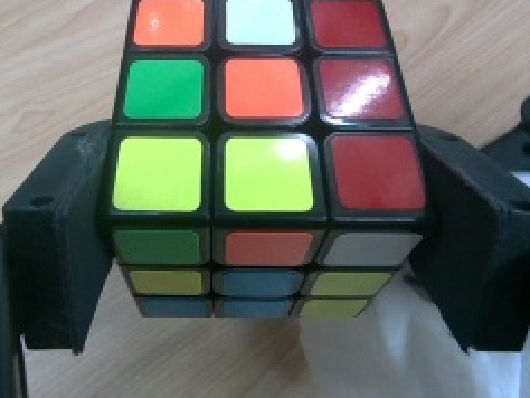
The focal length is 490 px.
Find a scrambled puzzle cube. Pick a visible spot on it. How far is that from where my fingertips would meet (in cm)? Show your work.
Where the fingertips would meet: at (253, 173), depth ≈ 11.4 cm
Scrambled puzzle cube: at (262, 195), depth ≈ 7.3 cm
Forward = object depth - fingertip depth = 7.3 - 11.4 = -4.1 cm
Right of the fingertips ≈ -0.2 cm
Down from the fingertips ≈ 0.1 cm
Distance = √(forward² + right² + down²) = √((-4.1)² + (-0.2)² + 0.1²) = 4.1 cm
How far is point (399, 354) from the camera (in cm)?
12.0
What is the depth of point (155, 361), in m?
0.177
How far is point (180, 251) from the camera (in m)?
0.079
